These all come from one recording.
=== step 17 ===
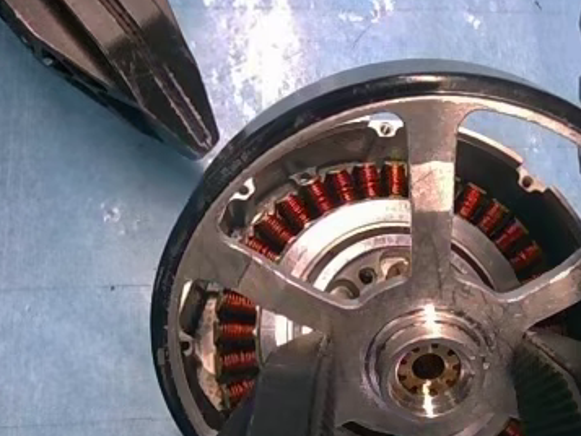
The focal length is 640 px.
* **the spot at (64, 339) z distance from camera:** 0.16 m.
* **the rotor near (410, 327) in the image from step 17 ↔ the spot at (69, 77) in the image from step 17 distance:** 0.12 m.
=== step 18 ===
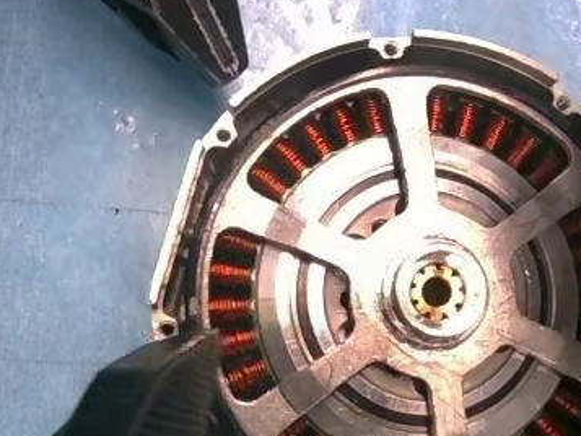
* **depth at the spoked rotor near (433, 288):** 0.11 m.
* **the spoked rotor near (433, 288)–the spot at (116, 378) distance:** 0.06 m.
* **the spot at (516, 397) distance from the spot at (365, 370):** 0.03 m.
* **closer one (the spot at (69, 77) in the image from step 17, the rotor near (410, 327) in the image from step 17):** The rotor near (410, 327) in the image from step 17.
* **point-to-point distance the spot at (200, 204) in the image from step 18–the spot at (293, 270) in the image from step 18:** 0.02 m.
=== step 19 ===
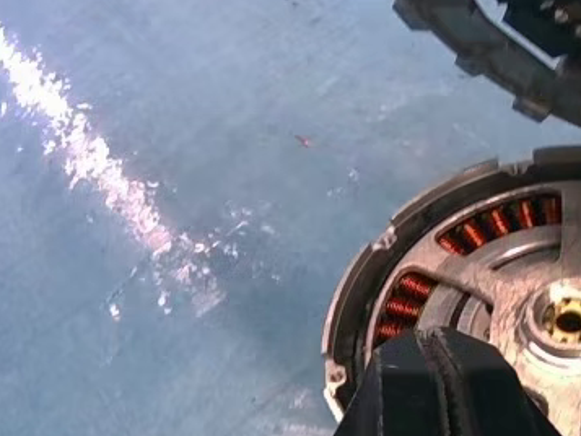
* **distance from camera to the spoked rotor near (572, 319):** 0.12 m.
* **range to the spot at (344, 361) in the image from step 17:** 0.09 m.
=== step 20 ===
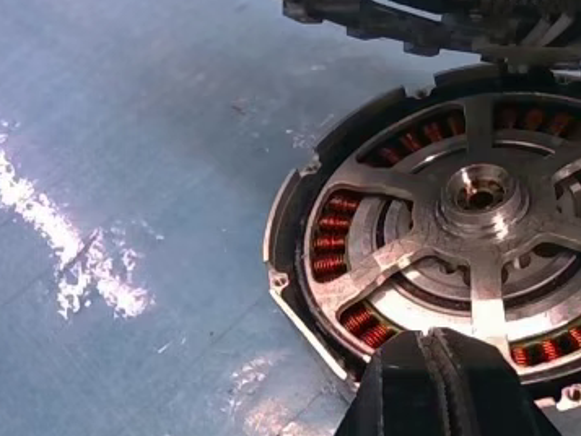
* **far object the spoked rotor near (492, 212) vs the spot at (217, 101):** The spot at (217, 101).
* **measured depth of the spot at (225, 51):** 0.28 m.
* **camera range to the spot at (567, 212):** 0.13 m.
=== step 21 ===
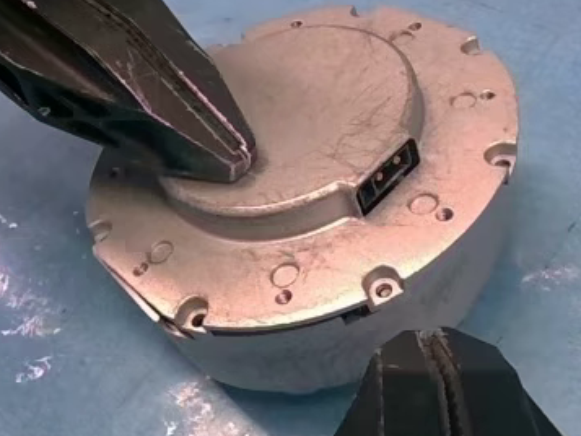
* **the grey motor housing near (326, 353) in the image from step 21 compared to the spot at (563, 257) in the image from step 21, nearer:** The grey motor housing near (326, 353) in the image from step 21.
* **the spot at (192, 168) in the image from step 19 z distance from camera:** 0.24 m.
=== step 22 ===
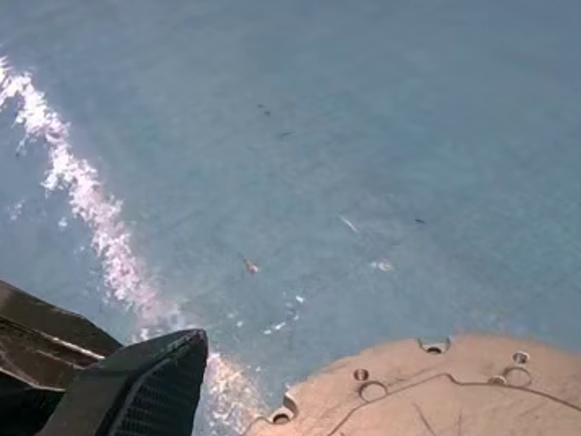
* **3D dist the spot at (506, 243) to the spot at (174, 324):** 0.11 m.
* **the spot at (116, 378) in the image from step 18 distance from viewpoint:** 0.08 m.
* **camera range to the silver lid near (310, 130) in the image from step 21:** 0.13 m.
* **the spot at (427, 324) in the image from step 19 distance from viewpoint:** 0.13 m.
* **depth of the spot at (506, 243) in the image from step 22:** 0.20 m.
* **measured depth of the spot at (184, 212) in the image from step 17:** 0.09 m.
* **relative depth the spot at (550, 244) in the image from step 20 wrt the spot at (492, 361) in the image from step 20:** 0.05 m.
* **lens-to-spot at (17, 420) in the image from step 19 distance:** 0.19 m.
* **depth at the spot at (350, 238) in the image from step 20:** 0.15 m.
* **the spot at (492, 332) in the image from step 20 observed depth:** 0.11 m.
